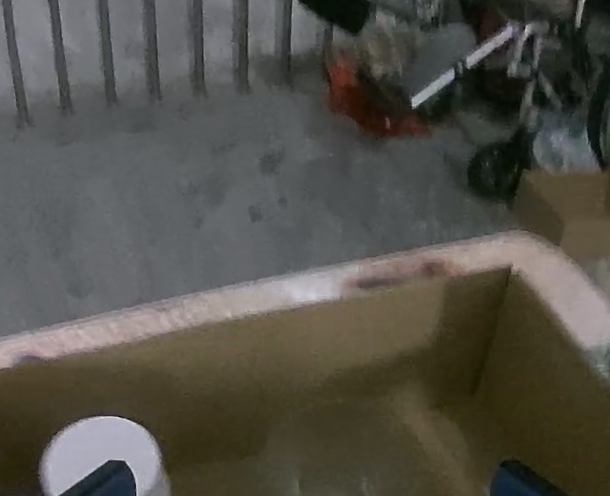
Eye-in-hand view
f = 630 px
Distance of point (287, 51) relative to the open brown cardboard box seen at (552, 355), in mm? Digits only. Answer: 1949
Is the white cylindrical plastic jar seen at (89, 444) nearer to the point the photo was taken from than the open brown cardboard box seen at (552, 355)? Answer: Yes
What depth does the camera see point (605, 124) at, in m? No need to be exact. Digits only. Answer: 1.47
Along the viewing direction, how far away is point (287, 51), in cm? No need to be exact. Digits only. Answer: 212
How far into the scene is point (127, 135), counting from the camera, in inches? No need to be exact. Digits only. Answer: 72
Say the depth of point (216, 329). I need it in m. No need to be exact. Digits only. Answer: 0.31
